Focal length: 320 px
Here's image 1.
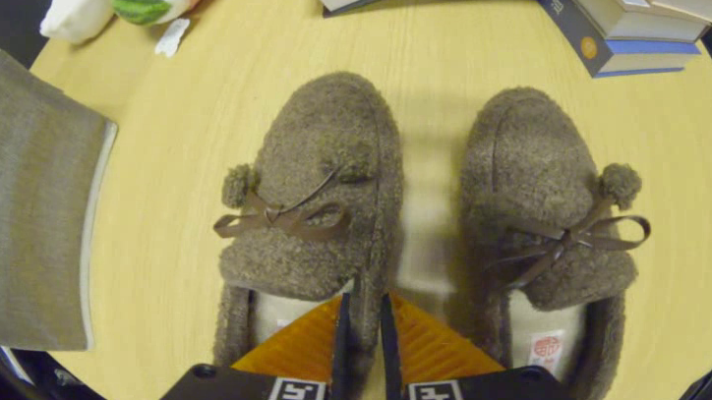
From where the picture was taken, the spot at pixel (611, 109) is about 0.185 m away.
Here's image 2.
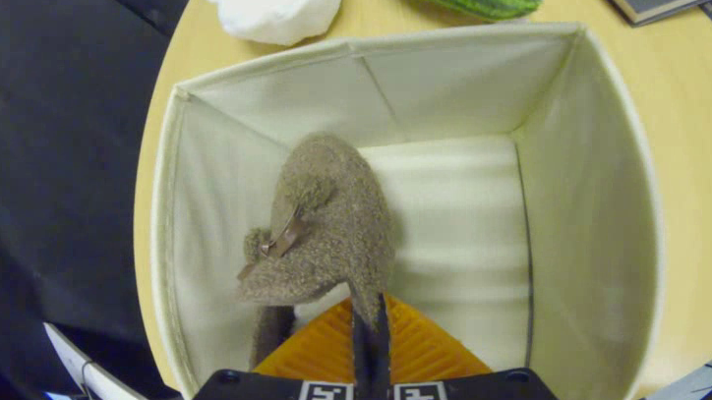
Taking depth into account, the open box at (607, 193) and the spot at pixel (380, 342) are 0.109 m apart.
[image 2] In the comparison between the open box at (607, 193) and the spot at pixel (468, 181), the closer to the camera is the open box at (607, 193).
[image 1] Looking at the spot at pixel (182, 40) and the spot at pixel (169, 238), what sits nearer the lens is the spot at pixel (169, 238).
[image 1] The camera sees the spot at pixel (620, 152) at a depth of 0.177 m.
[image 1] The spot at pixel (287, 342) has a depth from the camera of 0.108 m.
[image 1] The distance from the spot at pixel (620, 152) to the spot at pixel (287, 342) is 0.257 m.
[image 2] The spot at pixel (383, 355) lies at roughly 0.094 m from the camera.
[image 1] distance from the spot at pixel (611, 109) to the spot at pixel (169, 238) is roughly 0.363 m
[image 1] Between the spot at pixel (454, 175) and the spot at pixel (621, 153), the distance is 0.142 m.
